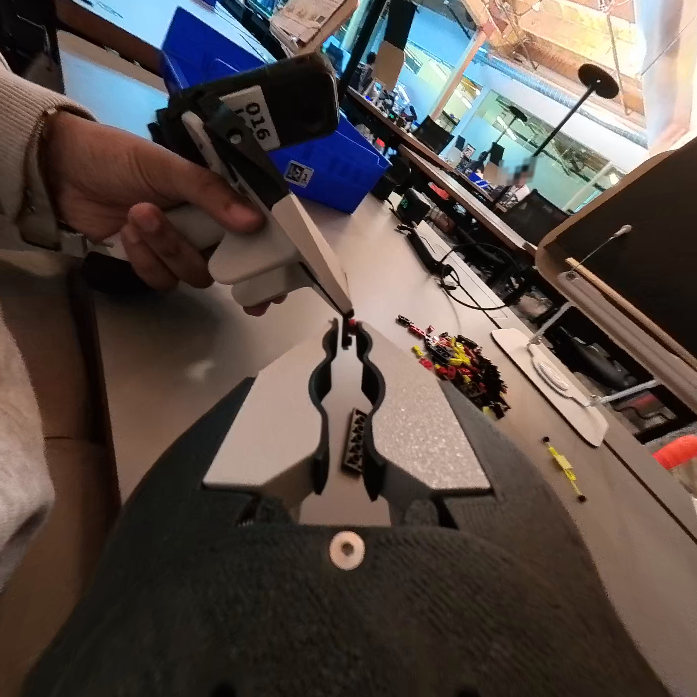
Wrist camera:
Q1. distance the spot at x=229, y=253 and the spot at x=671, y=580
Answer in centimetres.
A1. About 51.4cm.

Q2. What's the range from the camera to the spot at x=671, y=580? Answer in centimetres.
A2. About 30.3cm.

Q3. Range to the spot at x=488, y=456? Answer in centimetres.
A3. About 7.0cm.

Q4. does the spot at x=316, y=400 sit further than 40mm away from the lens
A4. Yes.

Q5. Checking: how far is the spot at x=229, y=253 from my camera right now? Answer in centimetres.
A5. About 15.5cm.

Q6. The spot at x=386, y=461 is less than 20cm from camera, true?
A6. Yes.

